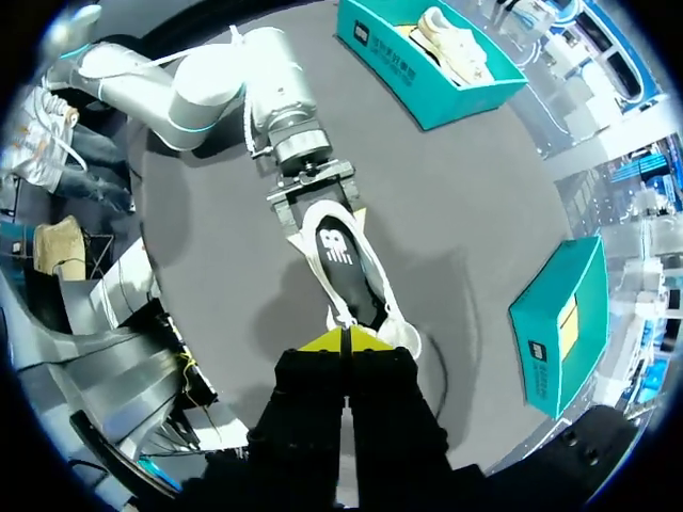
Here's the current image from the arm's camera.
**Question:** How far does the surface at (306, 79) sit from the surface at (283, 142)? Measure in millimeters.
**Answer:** 282 mm

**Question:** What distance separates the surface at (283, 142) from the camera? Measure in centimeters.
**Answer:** 23.3 cm

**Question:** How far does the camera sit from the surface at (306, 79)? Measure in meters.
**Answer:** 0.383 m

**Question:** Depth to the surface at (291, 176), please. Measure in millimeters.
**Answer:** 300 mm

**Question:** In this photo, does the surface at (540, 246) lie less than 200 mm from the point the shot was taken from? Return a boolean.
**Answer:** false

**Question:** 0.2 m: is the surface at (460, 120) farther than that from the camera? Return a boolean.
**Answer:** true

